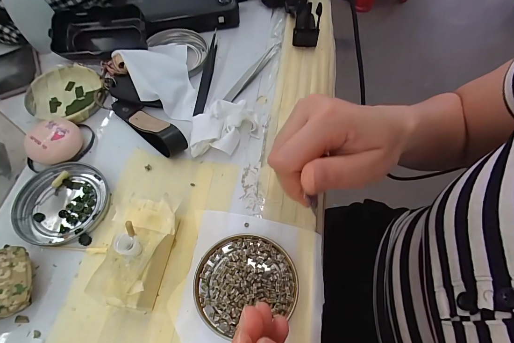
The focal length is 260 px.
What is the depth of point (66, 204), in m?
0.234
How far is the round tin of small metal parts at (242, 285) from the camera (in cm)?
20.9
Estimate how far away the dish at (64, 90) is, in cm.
29.1
